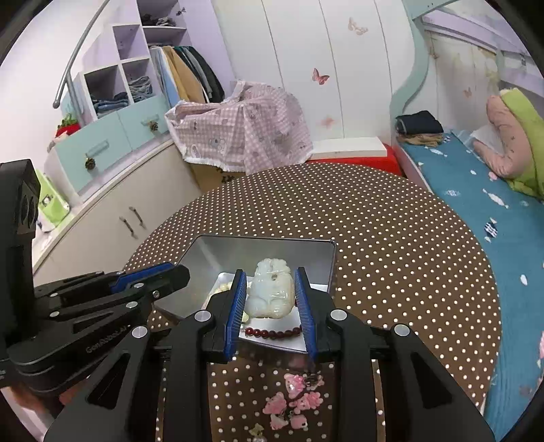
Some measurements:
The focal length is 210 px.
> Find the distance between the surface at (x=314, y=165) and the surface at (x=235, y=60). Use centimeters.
142.3 centimeters.
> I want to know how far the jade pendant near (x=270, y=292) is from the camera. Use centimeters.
11.8 centimeters.
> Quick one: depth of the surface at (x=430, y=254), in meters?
0.194 meters.
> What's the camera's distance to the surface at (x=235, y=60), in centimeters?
121.8 centimeters.
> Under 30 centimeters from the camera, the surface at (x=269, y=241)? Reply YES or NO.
YES.
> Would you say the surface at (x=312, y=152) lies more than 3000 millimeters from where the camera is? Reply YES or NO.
NO.
